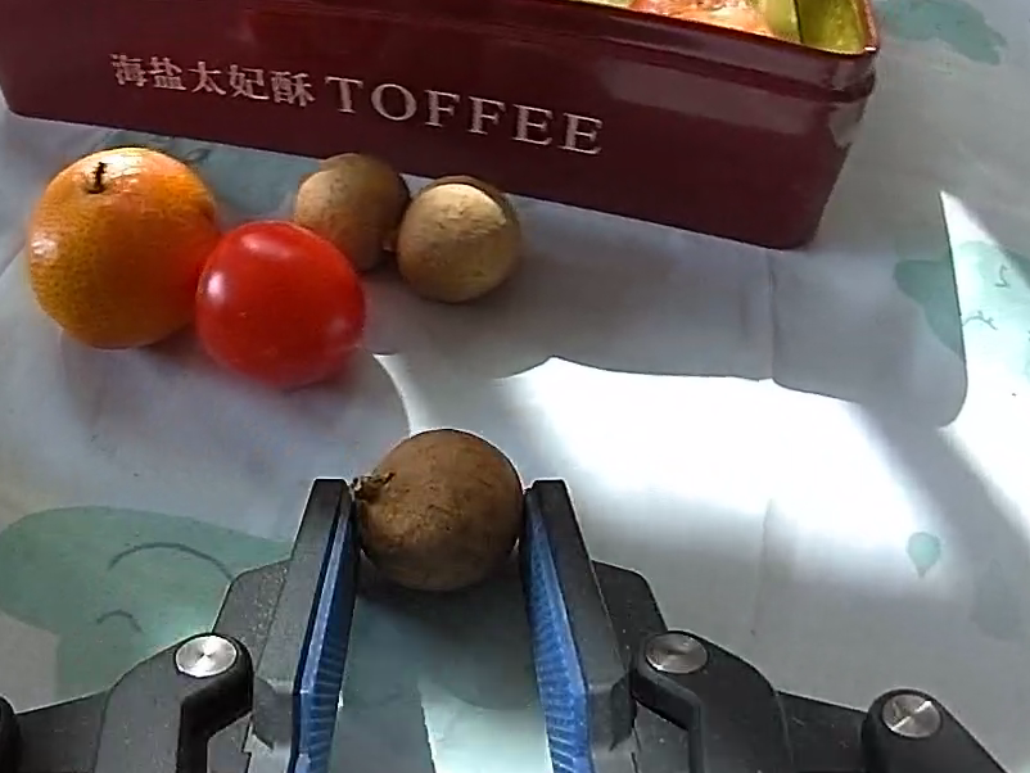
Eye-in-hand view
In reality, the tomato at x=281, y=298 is 1.2 inches wide.
